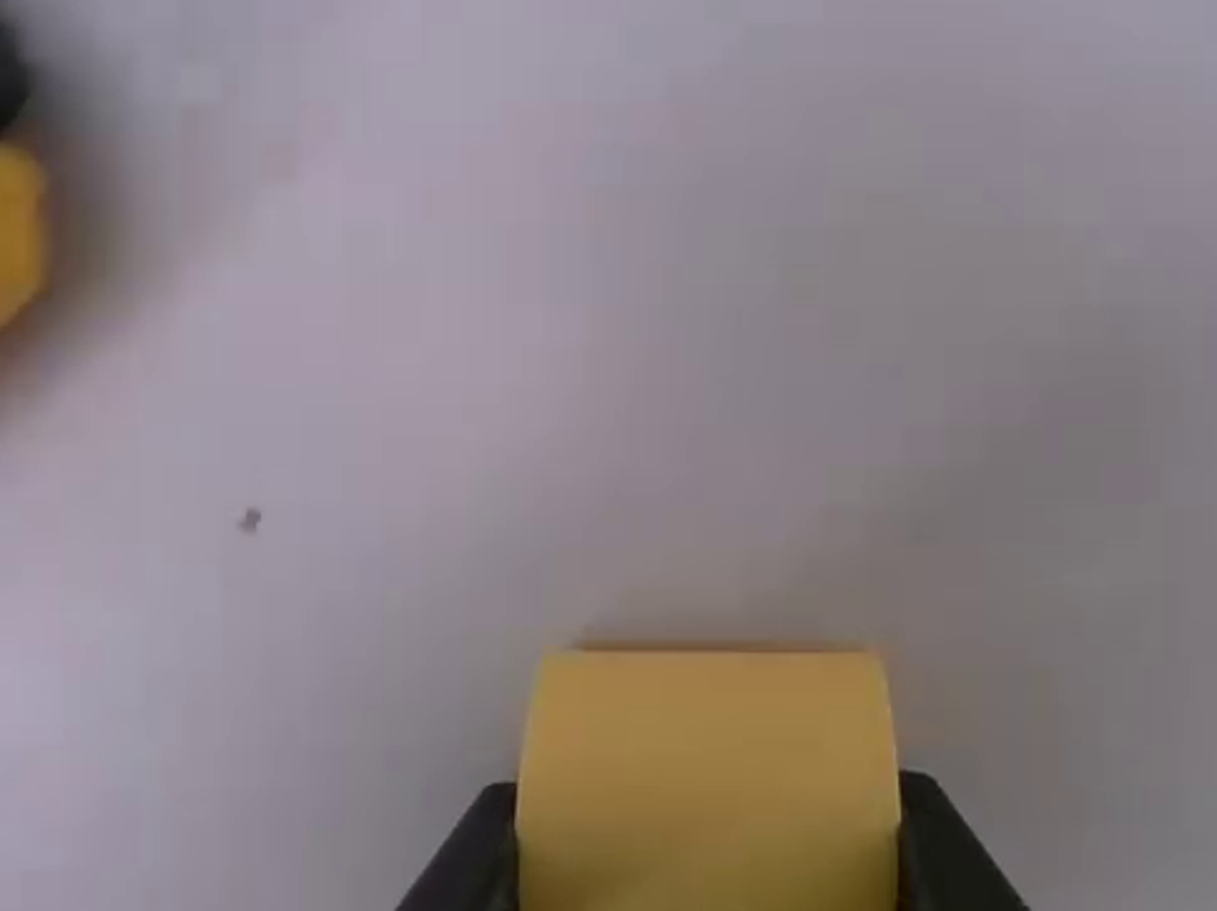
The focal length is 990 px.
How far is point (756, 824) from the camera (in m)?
0.078
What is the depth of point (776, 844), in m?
0.077
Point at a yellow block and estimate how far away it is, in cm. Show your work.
Position in the image: (706, 821)
Endpoints: (520, 858), (894, 858)
Span in pixels = 894 - 520 = 374 px
True span: about 2.9 cm
Depth = focal length * true span / span in pixels = 990 * 2.9 / 374 = 7.7 cm
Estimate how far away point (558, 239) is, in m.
0.088
